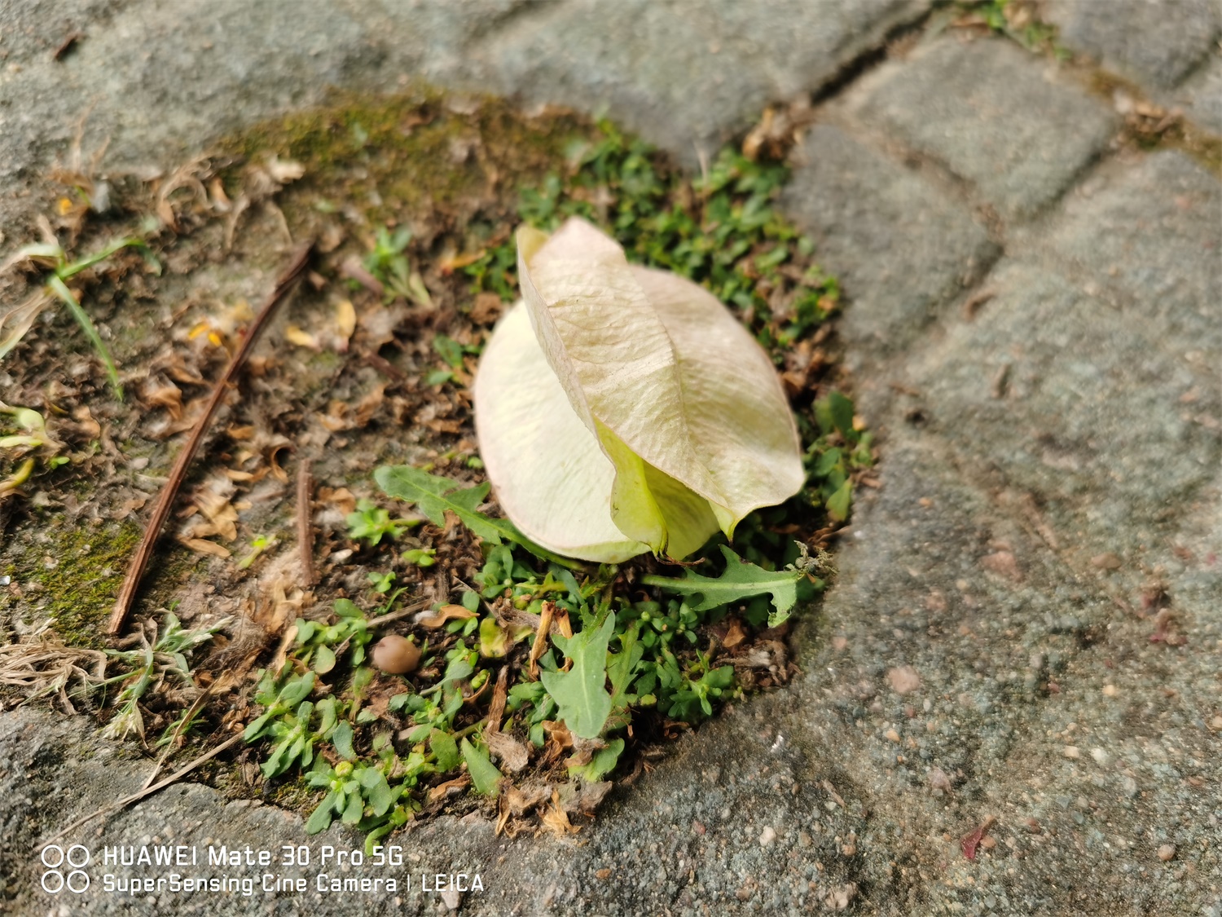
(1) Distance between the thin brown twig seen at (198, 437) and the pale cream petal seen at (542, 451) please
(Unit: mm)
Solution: 92
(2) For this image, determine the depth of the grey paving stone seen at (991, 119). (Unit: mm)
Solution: 311
